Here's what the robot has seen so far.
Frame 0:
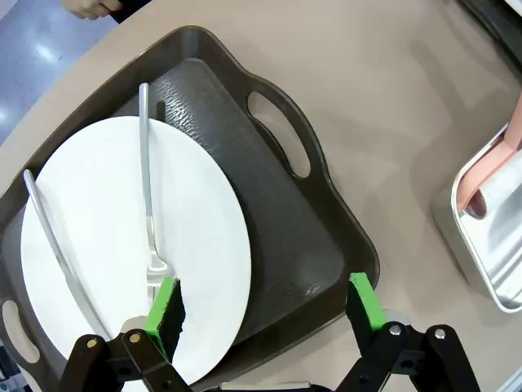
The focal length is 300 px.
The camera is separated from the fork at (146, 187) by 229mm.
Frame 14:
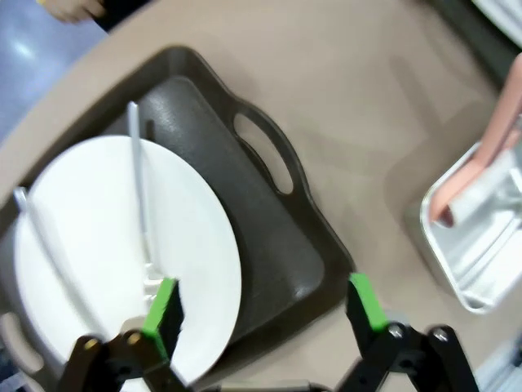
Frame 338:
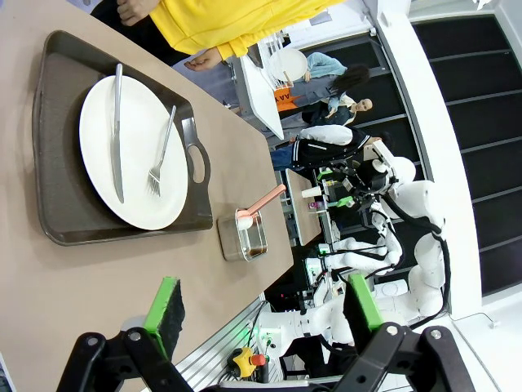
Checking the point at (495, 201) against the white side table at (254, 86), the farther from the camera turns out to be the point at (495, 201).
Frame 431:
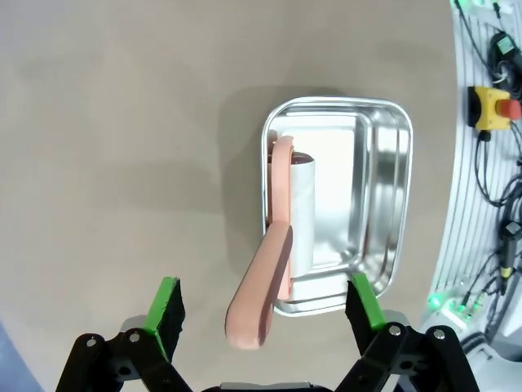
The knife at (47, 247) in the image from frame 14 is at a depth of 249mm.
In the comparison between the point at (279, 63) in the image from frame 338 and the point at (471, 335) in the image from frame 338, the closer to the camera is the point at (279, 63) in the image from frame 338.
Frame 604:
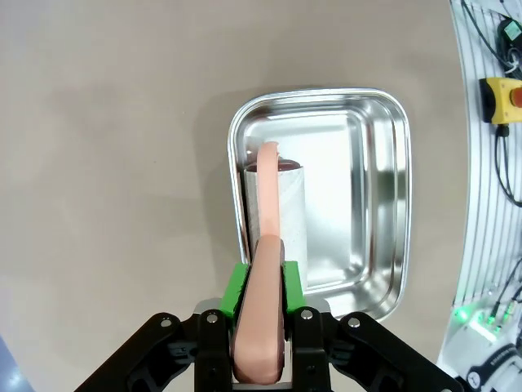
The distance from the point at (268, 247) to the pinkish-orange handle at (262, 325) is 56mm.
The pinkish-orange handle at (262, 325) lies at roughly 101mm from the camera.
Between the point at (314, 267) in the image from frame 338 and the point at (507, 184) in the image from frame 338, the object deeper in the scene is the point at (507, 184) in the image from frame 338.
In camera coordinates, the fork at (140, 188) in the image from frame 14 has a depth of 244mm.
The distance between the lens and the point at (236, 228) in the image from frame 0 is 219mm.
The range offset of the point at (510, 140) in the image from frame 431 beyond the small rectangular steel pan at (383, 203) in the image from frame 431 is 228mm.
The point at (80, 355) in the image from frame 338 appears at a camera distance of 80mm.
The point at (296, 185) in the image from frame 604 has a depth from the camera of 197mm.
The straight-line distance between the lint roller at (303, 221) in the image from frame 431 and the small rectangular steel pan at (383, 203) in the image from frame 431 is 89mm.
